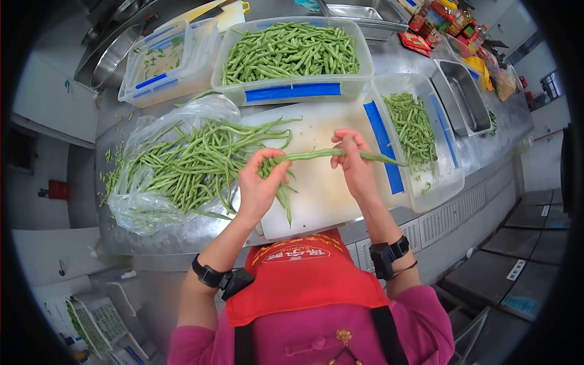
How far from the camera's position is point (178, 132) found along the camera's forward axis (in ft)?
1.752

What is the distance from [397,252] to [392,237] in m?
0.035

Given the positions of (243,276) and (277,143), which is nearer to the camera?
(243,276)

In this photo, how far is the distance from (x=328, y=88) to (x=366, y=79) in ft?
0.319

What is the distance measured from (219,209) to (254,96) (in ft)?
1.058

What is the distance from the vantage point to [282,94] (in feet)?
1.434

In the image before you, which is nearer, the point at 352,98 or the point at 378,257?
the point at 378,257

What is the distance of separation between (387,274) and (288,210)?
10.91 inches

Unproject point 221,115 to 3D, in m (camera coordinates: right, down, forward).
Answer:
(-0.185, -0.151, 0.457)

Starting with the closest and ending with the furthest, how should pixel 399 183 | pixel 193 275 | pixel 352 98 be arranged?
pixel 193 275, pixel 399 183, pixel 352 98

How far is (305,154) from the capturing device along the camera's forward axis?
1.021 ft

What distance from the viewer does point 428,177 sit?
18.76 inches

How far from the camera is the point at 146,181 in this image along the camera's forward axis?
1.574 ft

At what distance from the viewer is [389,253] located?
0.932 feet

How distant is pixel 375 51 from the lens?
573 mm

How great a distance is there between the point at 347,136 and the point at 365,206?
125 mm

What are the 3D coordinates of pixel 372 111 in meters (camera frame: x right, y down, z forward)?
(0.204, -0.149, 0.418)

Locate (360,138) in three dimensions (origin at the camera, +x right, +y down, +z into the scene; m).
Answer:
(0.118, -0.058, 0.300)

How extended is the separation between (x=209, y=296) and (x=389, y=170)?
47.4 centimetres

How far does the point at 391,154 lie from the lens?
0.406 m

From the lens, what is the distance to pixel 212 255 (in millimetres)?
273

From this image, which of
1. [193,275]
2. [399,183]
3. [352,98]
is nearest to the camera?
[193,275]

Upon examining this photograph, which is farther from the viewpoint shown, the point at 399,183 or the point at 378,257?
the point at 399,183
